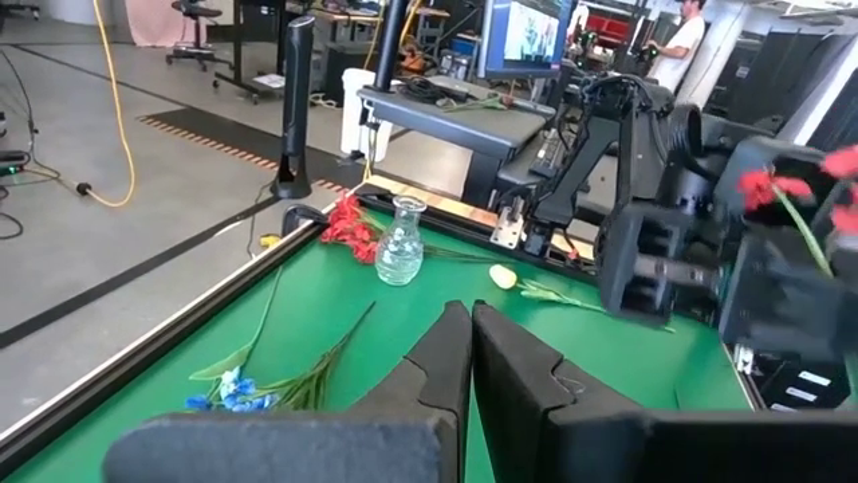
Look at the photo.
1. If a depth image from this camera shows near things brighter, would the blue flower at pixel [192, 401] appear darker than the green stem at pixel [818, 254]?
yes
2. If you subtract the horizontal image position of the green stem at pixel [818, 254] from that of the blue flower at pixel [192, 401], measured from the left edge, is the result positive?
no
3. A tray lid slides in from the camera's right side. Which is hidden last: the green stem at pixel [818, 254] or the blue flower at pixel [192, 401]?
the blue flower
